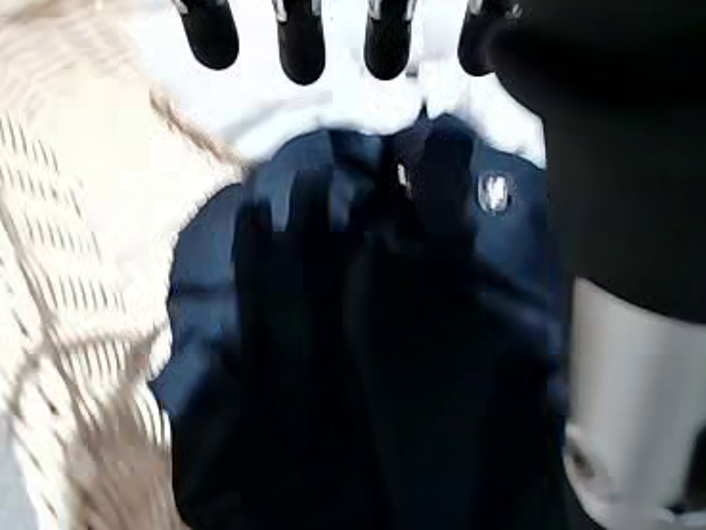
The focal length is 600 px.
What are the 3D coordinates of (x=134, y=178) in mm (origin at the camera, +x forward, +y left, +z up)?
(252, 95, 37)

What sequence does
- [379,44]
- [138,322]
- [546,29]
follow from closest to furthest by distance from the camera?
1. [546,29]
2. [379,44]
3. [138,322]

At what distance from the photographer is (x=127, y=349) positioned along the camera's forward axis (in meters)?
0.214

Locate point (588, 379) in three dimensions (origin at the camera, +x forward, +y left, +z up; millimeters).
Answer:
(76, -28, -14)

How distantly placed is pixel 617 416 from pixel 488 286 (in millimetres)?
97

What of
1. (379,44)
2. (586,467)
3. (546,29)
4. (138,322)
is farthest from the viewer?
(138,322)

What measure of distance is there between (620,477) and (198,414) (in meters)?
0.130

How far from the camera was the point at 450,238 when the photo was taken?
174 mm

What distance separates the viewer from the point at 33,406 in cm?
17.7

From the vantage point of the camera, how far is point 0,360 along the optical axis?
0.178 meters

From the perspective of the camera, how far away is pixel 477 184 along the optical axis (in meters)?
0.175

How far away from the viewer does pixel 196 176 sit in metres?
0.255

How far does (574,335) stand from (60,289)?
190 mm

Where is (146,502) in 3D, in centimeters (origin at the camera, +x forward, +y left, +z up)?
(18.2, 6.3, -7.2)

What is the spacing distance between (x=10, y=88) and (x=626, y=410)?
0.265m

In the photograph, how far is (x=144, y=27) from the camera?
10.57 inches

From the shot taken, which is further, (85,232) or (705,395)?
(85,232)

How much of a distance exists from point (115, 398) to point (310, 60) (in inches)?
5.03

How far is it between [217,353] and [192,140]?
0.114m

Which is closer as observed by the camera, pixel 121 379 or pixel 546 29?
pixel 546 29

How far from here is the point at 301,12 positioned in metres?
0.152

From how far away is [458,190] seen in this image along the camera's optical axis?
0.177 metres
